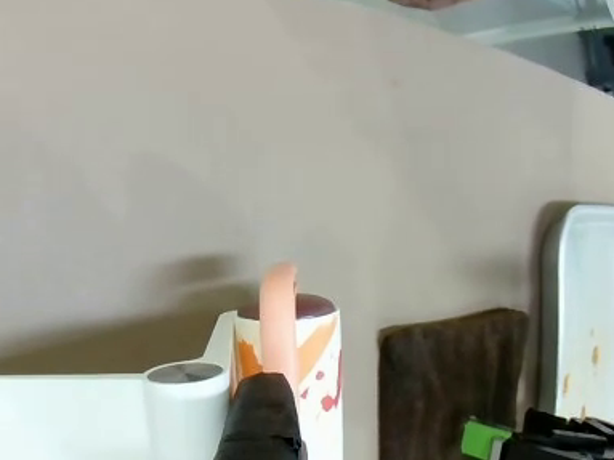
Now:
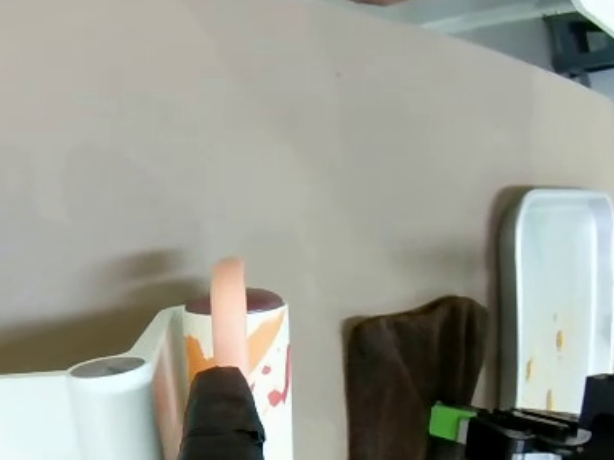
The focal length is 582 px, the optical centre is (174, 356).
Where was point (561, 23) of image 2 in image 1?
[597, 36]
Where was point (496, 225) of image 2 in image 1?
[540, 239]
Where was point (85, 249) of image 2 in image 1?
[147, 250]
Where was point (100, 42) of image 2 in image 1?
[164, 44]
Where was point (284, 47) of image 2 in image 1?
[342, 56]
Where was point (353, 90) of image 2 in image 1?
[407, 101]
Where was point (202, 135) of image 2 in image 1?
[263, 141]
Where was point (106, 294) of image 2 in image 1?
[166, 296]
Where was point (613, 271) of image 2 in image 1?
out of view
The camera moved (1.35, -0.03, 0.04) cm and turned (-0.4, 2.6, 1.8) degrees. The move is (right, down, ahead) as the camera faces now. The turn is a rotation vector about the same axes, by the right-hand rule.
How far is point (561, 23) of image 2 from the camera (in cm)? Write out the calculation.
In image 1: (597, 36)
Lens distortion: too large to triangulate
Depth by eye: about 221.0 cm
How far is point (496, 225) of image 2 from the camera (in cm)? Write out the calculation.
In image 1: (540, 239)
Lens distortion: too large to triangulate
Depth by eye: about 41.7 cm
